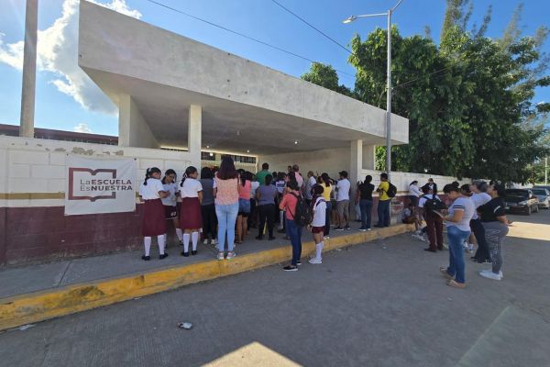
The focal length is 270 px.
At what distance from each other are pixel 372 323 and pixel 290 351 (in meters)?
1.20

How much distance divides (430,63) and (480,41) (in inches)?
158

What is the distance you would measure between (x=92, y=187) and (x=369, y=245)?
6804 mm

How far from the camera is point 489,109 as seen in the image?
14.3 m

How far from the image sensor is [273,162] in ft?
53.8

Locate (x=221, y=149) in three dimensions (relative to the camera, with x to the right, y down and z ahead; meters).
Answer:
(-2.78, -1.78, 13.84)

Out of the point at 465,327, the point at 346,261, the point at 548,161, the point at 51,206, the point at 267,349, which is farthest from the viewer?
the point at 548,161

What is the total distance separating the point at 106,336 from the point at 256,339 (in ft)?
5.45

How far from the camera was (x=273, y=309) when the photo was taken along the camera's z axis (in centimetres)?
361

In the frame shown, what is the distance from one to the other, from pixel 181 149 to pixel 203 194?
9149 mm

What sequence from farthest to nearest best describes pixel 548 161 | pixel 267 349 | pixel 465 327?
pixel 548 161 → pixel 465 327 → pixel 267 349

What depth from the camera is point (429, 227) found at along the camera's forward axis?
709 cm

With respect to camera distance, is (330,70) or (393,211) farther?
(330,70)

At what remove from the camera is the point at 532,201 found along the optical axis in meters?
17.0

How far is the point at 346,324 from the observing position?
10.8 ft

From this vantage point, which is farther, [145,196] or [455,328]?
[145,196]

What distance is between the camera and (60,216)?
4.69 meters

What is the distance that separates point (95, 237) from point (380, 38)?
15.9 metres

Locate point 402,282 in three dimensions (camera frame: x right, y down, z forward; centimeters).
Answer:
(228, 175, 475)

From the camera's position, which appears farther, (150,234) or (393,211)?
(393,211)

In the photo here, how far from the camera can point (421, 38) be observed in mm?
14000

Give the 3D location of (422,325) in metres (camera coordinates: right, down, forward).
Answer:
(1.83, 1.76, 3.31)

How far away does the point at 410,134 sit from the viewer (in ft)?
48.3
